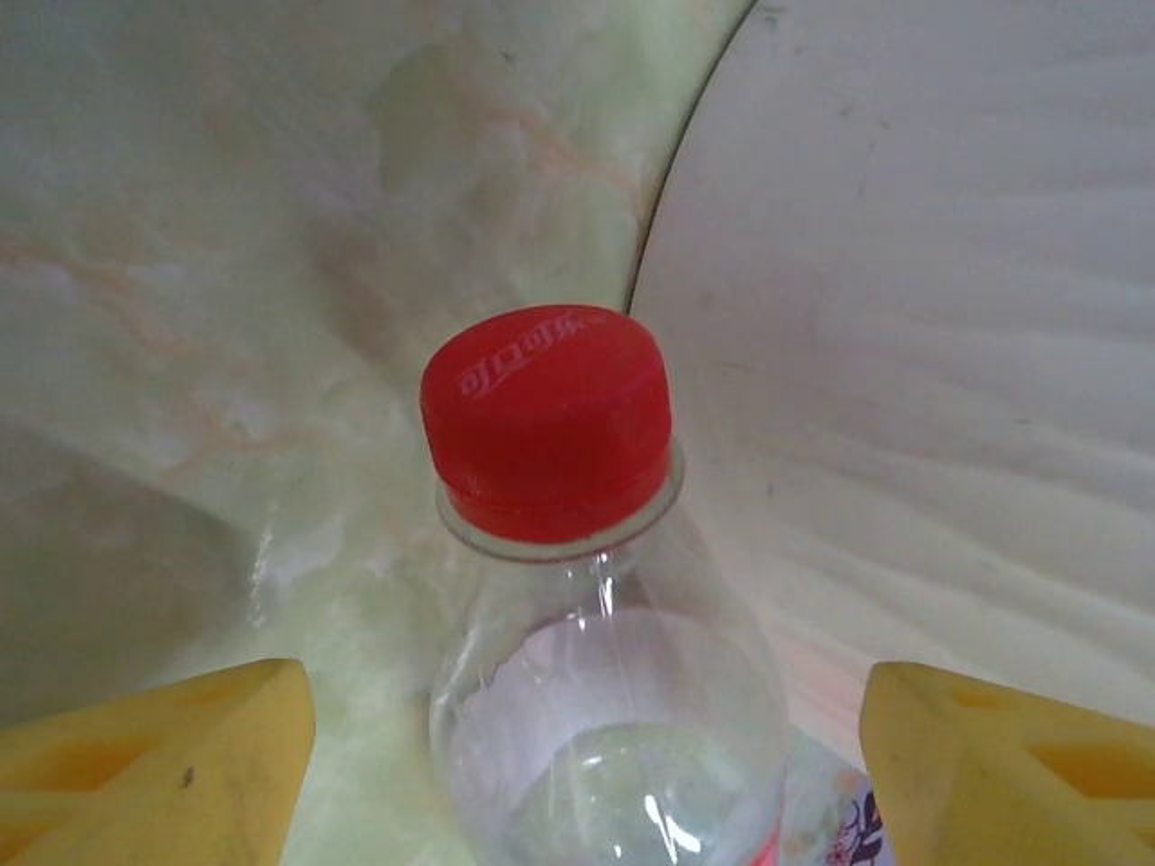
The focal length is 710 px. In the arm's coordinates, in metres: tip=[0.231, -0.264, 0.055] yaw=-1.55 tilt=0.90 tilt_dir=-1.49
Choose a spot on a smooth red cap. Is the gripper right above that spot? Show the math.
Smooth red cap: pixel (547, 397)
Where the gripper would land: (396, 541)
Gap right in the image ~ -0.003 m
Gap up in the image ~ 0.038 m
Image right, in the arm's axes = (cos(yaw), sin(yaw)) = (cos(-1.55), sin(-1.55)) = (0.021, -1.000)
Image up, in the arm's axes = (-sin(yaw), cos(yaw)) = (1.000, 0.021)
Move = gap right * image right + gap up * image up = -0.003 * (0.021, -1.000) + 0.038 * (1.000, 0.021) = (0.038, 0.004) m
Goal = tip + move = (0.231, -0.264) + (0.038, 0.004) = (0.269, -0.260) m
Distance to move = sqrt(0.038**2 + 0.004**2) = 0.038 m
Lined up (within 0.02 m)? 0.038 >= 0.02, so no
